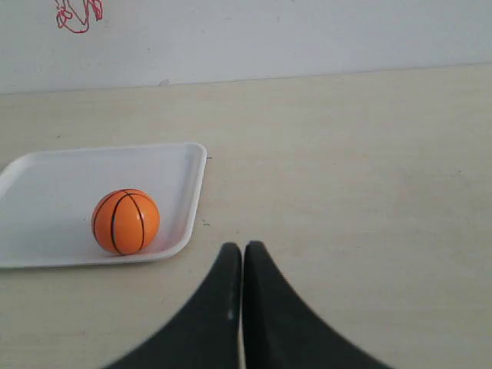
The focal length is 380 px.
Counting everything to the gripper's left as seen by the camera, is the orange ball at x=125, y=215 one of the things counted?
yes

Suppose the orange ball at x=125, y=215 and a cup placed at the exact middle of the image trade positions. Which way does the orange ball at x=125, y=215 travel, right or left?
right

